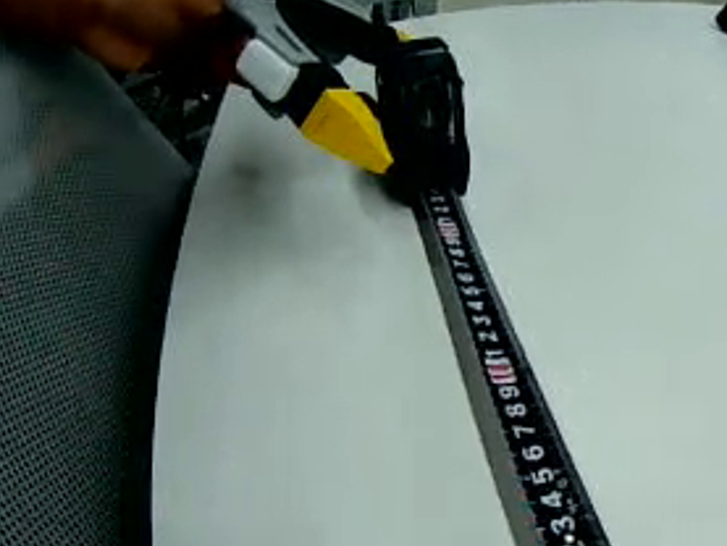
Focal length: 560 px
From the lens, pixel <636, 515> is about 6.5 inches away.
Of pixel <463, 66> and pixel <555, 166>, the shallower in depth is pixel <555, 166>.
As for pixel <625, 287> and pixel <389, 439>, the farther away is pixel <625, 287>.
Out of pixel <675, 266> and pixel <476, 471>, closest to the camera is pixel <476, 471>.
